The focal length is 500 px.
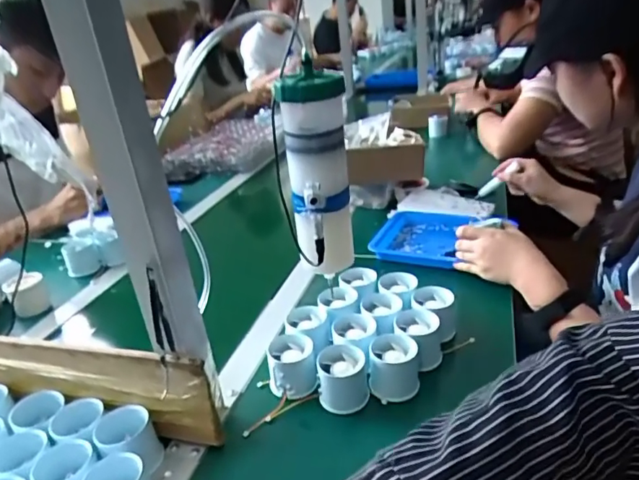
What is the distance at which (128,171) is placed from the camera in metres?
0.404

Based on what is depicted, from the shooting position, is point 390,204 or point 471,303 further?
point 390,204

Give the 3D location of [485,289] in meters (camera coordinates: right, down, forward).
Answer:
(0.235, 0.070, 0.706)

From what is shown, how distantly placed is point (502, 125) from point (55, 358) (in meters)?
1.159

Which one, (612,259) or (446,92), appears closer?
(612,259)

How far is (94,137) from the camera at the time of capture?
39.9 centimetres

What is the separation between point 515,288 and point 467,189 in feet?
1.504

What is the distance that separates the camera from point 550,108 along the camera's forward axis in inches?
53.68

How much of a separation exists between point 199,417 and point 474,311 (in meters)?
0.366

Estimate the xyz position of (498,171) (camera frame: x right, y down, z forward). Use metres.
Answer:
(0.342, -0.130, 0.952)

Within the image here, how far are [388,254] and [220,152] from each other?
88.0cm

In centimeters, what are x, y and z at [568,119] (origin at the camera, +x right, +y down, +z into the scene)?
(69.5, -33.5, 139.0)

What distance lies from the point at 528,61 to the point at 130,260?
0.580 metres

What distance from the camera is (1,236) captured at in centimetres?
115.2

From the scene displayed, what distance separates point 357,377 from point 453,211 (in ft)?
1.722

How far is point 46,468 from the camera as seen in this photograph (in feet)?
1.499

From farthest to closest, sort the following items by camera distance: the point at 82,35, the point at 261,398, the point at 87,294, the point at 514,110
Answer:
the point at 514,110, the point at 87,294, the point at 261,398, the point at 82,35

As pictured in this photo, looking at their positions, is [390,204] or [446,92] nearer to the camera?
[390,204]

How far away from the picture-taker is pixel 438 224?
0.934m

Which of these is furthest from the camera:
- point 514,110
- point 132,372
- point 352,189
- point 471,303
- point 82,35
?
point 514,110

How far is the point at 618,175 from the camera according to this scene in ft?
4.848

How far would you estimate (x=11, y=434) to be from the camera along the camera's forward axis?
50.4cm

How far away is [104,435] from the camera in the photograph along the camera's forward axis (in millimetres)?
494
